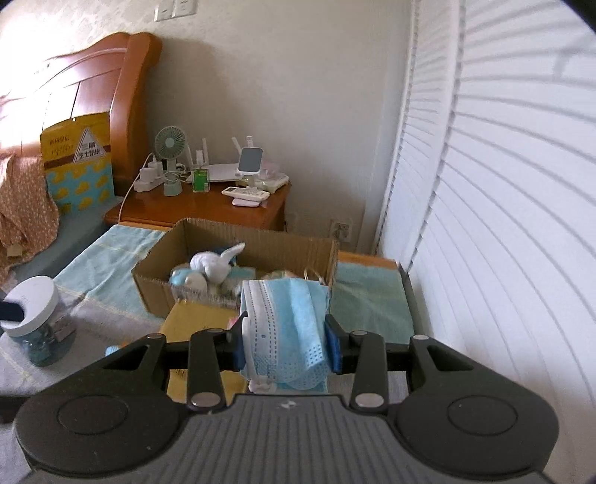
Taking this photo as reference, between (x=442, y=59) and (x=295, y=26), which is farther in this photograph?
(x=295, y=26)

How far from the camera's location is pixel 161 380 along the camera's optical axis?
0.219ft

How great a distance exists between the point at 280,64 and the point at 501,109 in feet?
2.544

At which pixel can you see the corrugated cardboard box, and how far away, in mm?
(157, 290), 284 mm

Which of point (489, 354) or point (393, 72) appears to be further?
point (393, 72)

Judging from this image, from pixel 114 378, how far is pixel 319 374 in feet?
0.267

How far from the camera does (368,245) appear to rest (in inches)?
39.59

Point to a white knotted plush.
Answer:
(214,264)

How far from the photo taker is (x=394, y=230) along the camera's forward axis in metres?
0.738

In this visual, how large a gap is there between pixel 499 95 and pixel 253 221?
576mm

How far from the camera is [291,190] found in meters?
0.975

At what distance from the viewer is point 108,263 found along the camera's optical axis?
0.402 metres

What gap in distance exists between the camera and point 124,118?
70.9 cm

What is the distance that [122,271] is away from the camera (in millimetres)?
388

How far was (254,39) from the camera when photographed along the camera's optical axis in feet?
2.312

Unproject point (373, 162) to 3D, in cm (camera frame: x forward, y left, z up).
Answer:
(86.7, -28.6, 31.5)

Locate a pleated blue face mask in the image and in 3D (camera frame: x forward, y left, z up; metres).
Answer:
[287, 328], at (0.122, 0.000, -0.032)

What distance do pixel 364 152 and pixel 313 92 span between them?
25.8 centimetres

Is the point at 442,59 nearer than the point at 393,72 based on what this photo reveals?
Yes

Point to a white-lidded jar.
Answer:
(35,320)

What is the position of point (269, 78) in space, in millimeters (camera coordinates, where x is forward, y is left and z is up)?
(776, 61, 581)
